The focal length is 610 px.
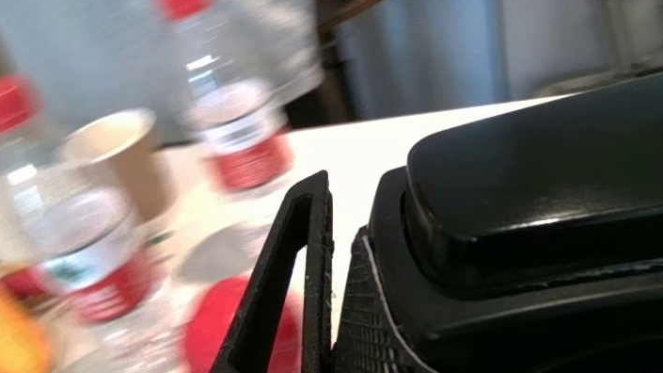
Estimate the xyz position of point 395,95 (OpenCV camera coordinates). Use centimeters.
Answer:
(19.2, -27.0, 185.7)

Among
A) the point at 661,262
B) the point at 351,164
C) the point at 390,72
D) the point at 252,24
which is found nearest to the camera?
the point at 661,262

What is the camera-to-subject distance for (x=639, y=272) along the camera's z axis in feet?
0.202

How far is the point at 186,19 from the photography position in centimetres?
41.0

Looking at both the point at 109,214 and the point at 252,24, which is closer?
the point at 109,214

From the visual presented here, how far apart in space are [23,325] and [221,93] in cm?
22.2

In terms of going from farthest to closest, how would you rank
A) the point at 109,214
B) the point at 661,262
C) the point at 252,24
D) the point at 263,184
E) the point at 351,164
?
the point at 252,24
the point at 351,164
the point at 263,184
the point at 109,214
the point at 661,262

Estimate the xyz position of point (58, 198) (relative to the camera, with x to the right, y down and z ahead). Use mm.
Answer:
(-152, 7, 339)

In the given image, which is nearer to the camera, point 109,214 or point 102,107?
point 109,214

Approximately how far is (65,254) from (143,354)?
0.315 feet

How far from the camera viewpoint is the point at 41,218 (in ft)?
1.103

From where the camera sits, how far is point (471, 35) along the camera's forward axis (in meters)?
1.720

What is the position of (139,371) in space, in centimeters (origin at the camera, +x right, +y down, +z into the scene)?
(-13.3, 12.8, 41.1)

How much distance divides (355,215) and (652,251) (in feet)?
1.486

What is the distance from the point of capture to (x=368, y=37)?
1754mm

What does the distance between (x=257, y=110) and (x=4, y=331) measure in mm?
242

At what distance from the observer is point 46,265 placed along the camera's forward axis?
35.5 cm

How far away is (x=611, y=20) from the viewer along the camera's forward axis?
129.6 cm

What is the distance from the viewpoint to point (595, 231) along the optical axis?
62 mm

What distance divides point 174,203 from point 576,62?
145.5cm

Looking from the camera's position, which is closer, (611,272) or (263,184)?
(611,272)

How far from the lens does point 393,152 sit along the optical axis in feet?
1.889

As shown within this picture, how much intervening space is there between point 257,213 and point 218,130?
0.078 meters
